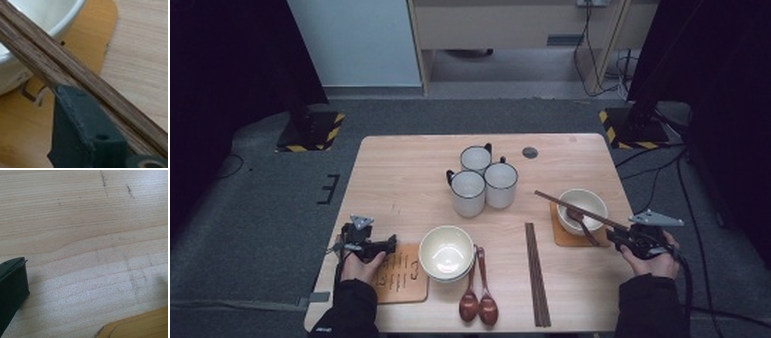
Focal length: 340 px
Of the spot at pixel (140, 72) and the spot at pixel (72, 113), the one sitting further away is the spot at pixel (140, 72).
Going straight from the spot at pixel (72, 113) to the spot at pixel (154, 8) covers 17cm.
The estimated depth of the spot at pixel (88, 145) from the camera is 8cm.
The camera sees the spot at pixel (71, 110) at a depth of 9cm.
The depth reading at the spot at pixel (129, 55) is 22cm.
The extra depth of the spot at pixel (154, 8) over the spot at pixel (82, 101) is 15cm.
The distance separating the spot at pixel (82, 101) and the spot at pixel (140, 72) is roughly 12cm.
